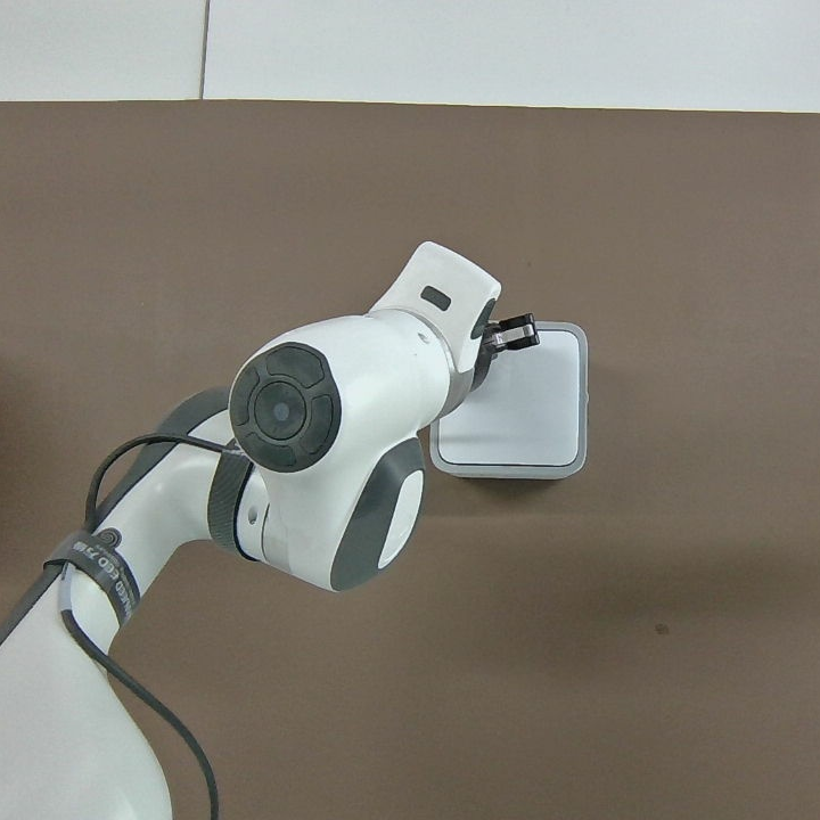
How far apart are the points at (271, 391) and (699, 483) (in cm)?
55.9
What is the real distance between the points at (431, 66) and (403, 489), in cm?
63.9
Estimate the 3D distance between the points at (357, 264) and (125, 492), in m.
0.470
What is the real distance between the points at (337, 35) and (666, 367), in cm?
56.2
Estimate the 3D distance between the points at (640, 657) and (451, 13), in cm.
79.1
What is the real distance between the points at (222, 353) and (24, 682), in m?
0.550
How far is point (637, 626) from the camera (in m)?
0.853
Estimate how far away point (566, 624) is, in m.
0.850
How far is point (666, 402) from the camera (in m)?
0.885
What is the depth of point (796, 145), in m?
0.927
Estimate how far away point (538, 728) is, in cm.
83.4
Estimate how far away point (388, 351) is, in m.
0.474
